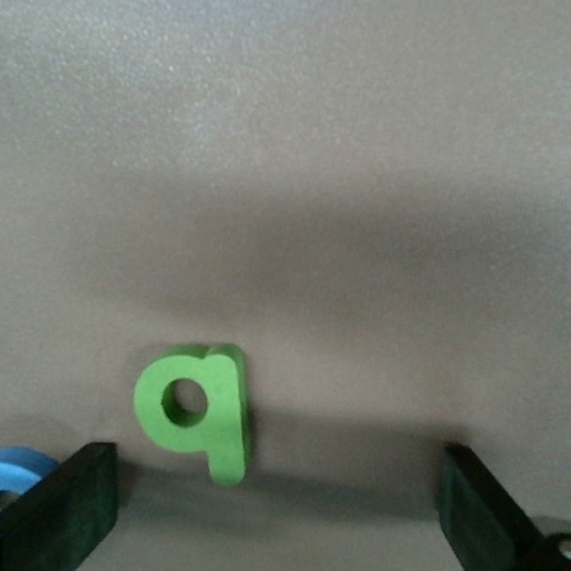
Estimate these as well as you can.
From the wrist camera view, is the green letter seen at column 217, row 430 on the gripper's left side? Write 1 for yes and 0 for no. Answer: 1
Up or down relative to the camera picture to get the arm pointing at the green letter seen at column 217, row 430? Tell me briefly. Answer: Up, in its own frame.
